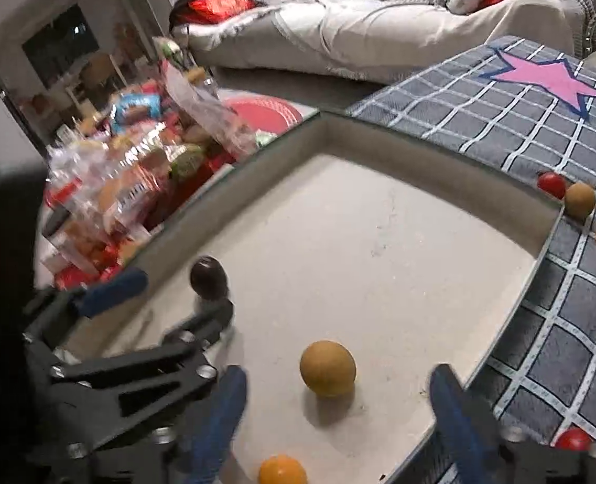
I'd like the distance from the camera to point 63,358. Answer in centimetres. 17.9 cm
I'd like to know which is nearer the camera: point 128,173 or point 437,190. Point 437,190
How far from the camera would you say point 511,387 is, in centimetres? 12.2 cm
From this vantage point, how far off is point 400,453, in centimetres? 11.9 cm
